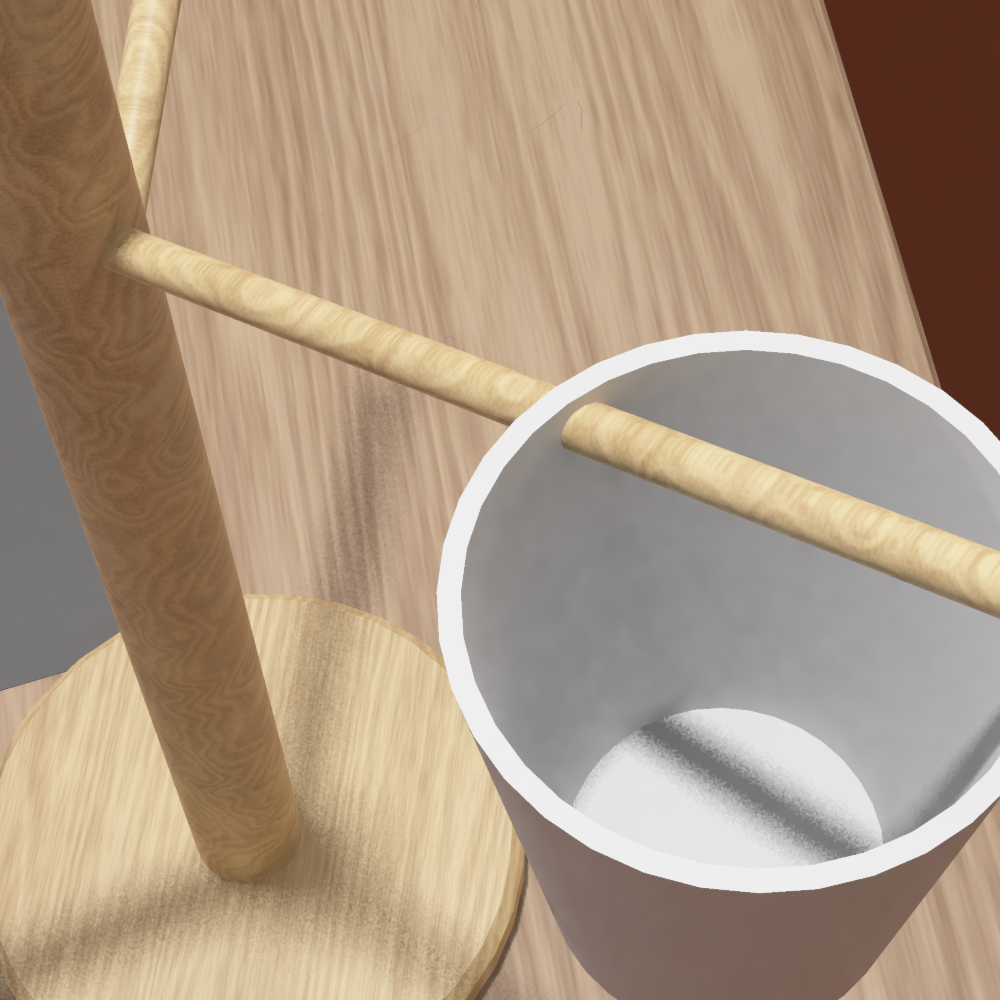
i need the depth for the cup at <727, 671>
Use inches.
=> 15.5 inches
depth from camera for pixel <413, 638>
Use inches.
=> 25.4 inches
Does pixel <262, 359> sit beyond the 10 inches mark from the camera? Reply YES or NO.
=> YES
Give me the depth of pixel <180, 818>. Use inches.
=> 24.4 inches
So how far away from us is pixel <382, 745> in this picture (inches)?
=> 24.7 inches
How much further from the lens than pixel <593, 640> is pixel <201, 238> (inches)?
=> 13.7 inches
Could you tell me how far apart pixel <413, 638> and the cup at <727, 671> really are (inches)?
=> 10.1 inches
I'd like the distance from the camera to pixel <323, 730>. Use inches.
=> 24.8 inches
